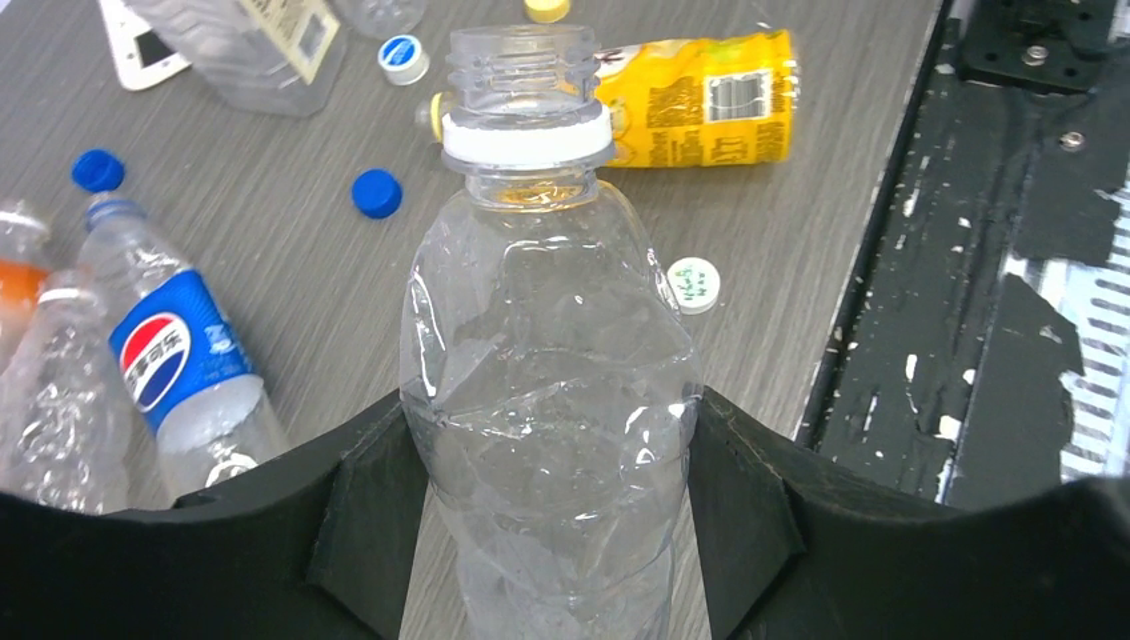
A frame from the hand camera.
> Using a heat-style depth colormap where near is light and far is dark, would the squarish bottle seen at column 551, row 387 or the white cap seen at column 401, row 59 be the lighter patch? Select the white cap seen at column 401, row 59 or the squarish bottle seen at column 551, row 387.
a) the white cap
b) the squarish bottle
b
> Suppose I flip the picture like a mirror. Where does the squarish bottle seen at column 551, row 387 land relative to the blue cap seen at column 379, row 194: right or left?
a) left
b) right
a
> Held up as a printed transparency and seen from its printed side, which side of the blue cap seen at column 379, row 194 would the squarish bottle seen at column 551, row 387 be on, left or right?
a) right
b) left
a
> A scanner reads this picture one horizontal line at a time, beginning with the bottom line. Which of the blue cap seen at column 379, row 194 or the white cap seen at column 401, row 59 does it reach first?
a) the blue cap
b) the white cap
a
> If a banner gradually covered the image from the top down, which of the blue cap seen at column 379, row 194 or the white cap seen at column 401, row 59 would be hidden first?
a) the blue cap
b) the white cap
b
